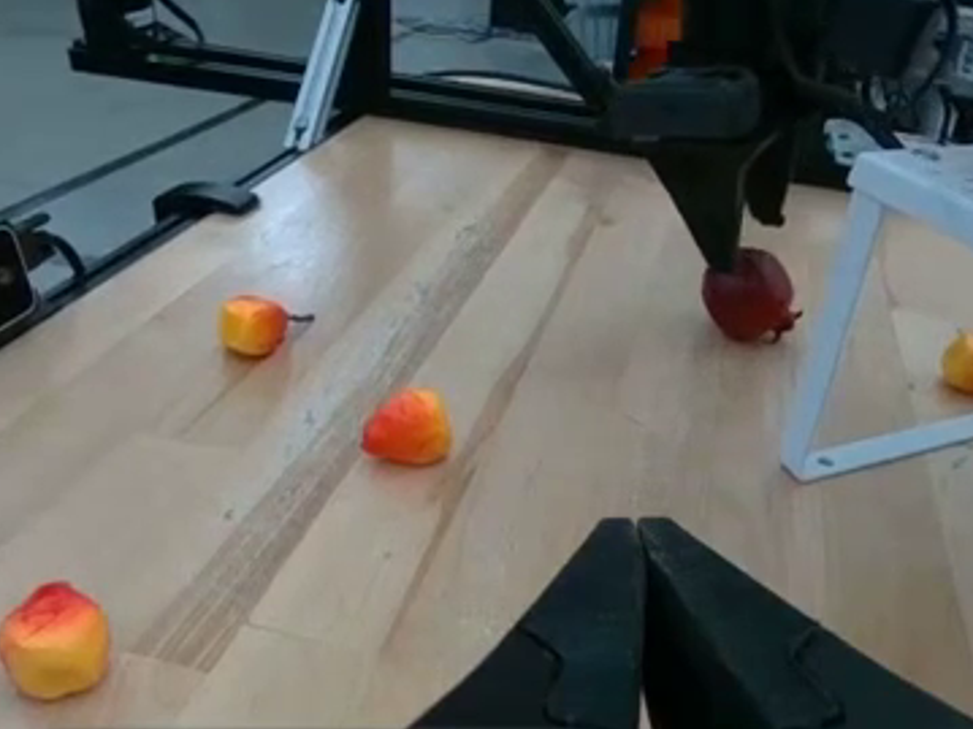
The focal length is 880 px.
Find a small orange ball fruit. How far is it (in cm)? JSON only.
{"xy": [407, 434], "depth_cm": 34.7}
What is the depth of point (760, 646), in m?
0.070
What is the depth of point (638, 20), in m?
2.726
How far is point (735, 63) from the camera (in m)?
0.366
